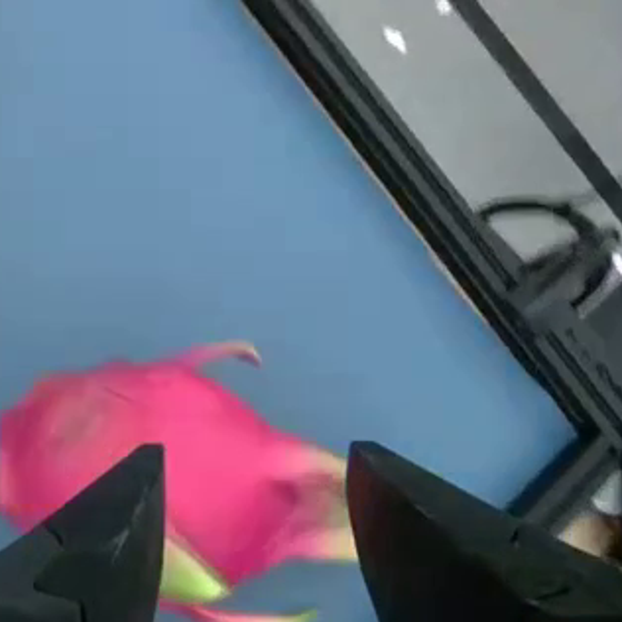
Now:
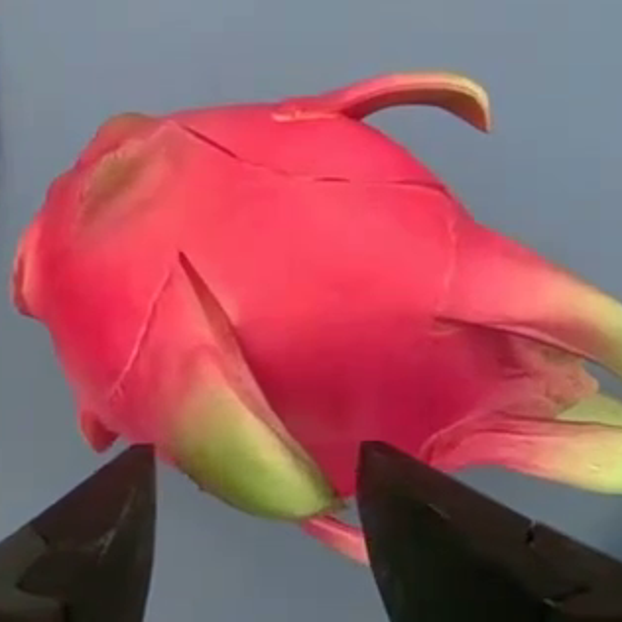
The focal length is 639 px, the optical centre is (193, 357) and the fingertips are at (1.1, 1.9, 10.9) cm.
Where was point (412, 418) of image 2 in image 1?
[253, 537]
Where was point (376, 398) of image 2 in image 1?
[235, 528]
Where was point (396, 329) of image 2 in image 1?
[239, 490]
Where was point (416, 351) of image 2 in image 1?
[249, 500]
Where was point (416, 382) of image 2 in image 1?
[252, 516]
